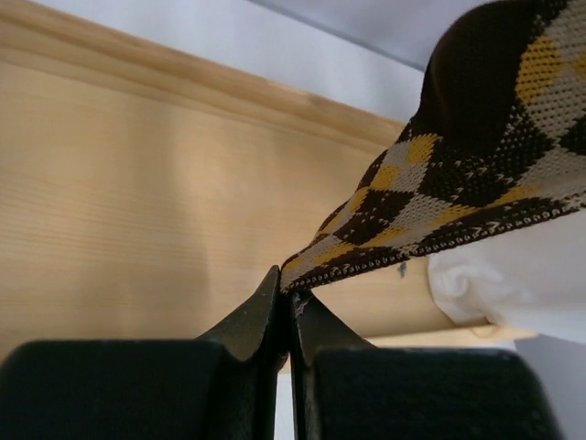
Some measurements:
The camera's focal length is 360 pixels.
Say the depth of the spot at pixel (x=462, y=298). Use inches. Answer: ~15.1 in
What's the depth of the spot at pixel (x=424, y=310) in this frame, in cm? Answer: ~38.6 cm
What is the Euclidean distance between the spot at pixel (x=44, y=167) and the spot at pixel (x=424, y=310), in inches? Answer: ~14.5 in
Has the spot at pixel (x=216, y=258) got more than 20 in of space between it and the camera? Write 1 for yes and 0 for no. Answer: 0
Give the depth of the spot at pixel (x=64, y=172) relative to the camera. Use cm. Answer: ~24.6 cm
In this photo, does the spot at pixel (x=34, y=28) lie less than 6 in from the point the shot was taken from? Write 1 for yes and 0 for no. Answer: 0
